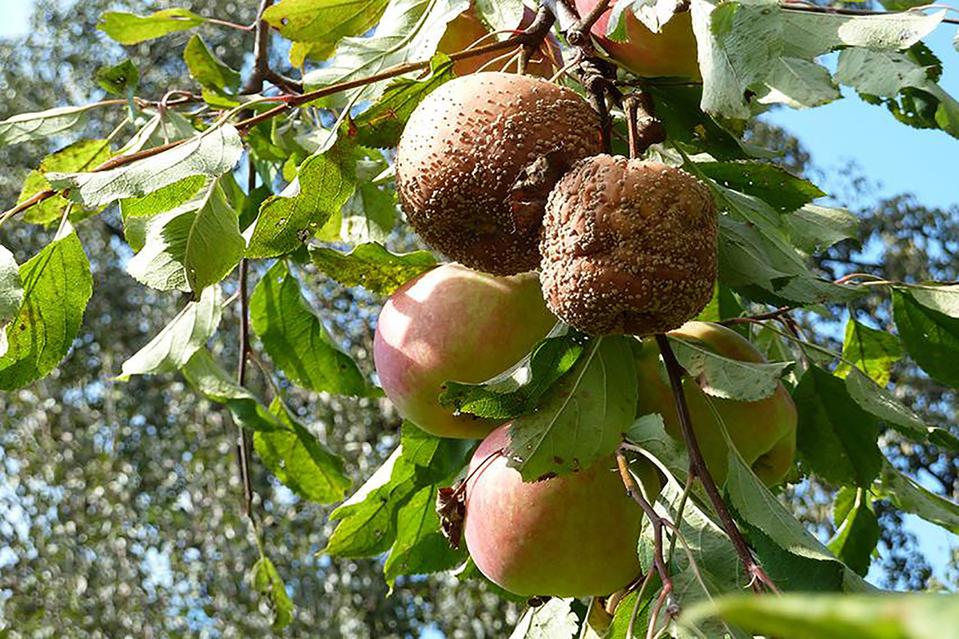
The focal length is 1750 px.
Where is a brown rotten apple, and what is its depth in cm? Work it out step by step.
Location: (490, 164)
Edge pixels: (435, 248), (546, 81)
Size in the image = √((546 - 435)² + (248 - 81)²) = 201 px
Physical size ≈ 6.6 cm
Depth = focal length · physical size / size in the image = 1750 · 6.6 / 201 = 57.5 cm
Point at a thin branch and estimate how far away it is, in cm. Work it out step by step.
Location: (388, 75)
Edge pixels: (236, 126), (547, 29)
Size in the image = √((547 - 236)² + (126 - 29)²) = 326 px
Physical size ≈ 11.8 cm
Depth = focal length · physical size / size in the image = 1750 · 11.8 / 326 = 63.3 cm
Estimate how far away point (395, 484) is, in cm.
76.9
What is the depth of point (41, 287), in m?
0.674
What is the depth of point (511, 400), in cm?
60.1
